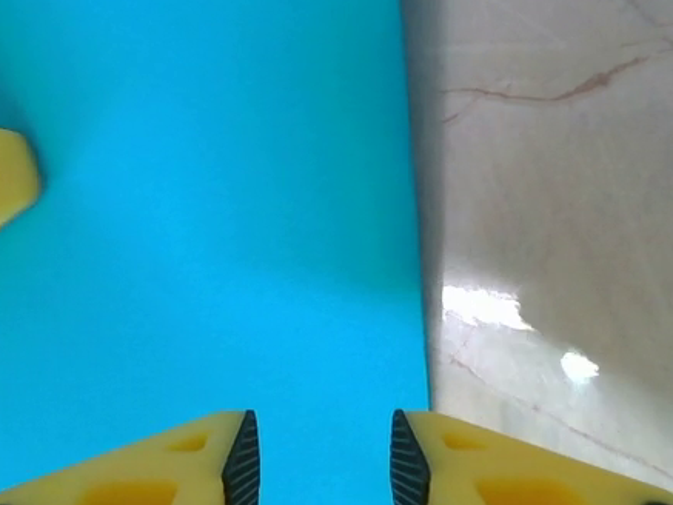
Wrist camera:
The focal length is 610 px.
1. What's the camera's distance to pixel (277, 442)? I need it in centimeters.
Depth: 13.5 cm.
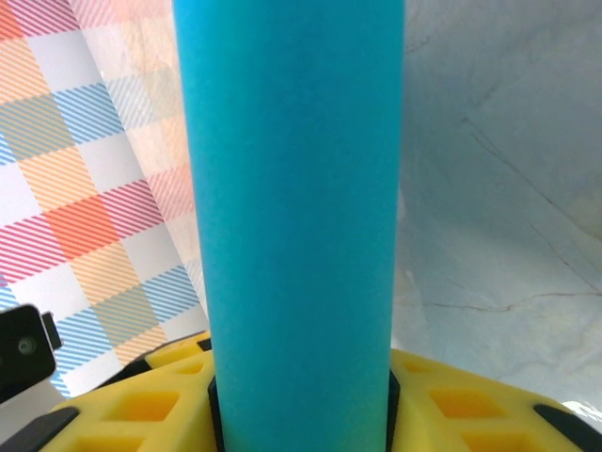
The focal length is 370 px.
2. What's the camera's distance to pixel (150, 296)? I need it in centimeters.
Depth: 67.6 cm.
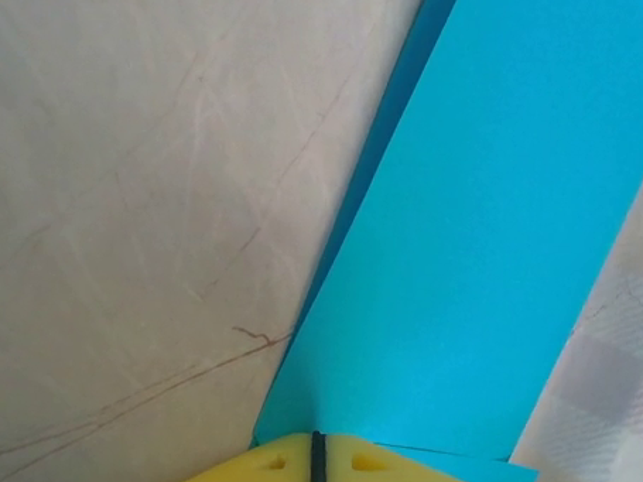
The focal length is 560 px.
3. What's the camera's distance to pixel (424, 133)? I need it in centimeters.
Depth: 8.8 cm.
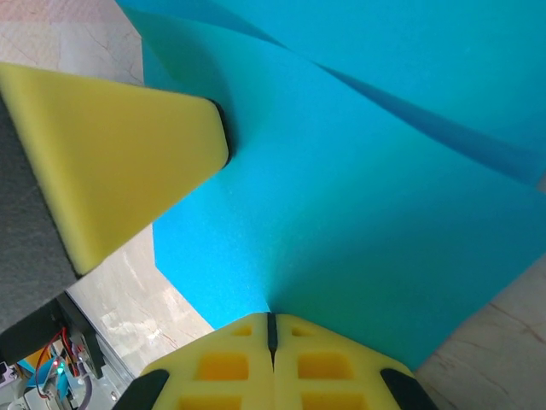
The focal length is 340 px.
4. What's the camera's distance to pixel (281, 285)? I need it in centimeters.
Depth: 8.3 cm.
